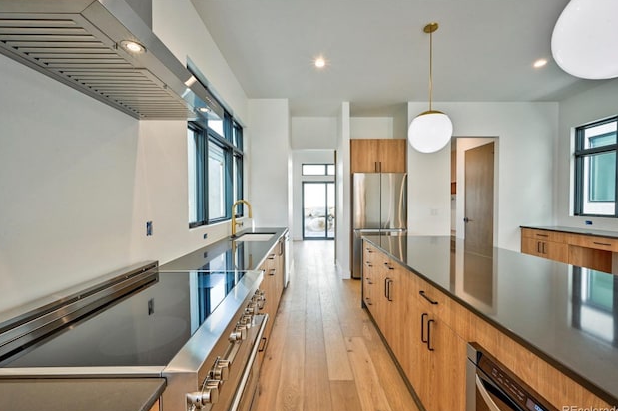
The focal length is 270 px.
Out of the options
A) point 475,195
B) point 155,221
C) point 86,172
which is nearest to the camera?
point 86,172

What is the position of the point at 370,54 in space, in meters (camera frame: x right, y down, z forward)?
(0.74, -1.81, 3.19)

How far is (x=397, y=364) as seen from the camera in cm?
206

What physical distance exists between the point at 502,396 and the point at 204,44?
3211 millimetres

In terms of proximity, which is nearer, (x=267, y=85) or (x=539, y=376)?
(x=539, y=376)

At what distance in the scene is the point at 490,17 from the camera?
2566 mm

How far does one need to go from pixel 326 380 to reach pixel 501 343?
1476 mm

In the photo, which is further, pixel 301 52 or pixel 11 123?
pixel 301 52

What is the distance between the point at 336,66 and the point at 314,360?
3.37m

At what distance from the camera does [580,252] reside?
3.91 meters

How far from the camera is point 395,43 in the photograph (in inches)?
116

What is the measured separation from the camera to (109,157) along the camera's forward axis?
1333 mm

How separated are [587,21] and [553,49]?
14cm

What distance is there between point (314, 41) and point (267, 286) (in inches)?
102

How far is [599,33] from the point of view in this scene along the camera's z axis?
3.58 feet

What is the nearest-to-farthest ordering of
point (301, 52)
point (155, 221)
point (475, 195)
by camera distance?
point (155, 221) → point (301, 52) → point (475, 195)

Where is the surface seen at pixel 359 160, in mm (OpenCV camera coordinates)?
(935, -836, 4896)

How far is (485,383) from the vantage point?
94 cm

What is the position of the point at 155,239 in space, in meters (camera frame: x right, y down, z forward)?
(-1.00, 0.22, 1.71)

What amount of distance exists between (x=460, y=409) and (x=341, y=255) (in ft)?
12.6

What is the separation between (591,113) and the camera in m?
4.26

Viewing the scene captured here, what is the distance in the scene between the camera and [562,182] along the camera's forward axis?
15.6 ft
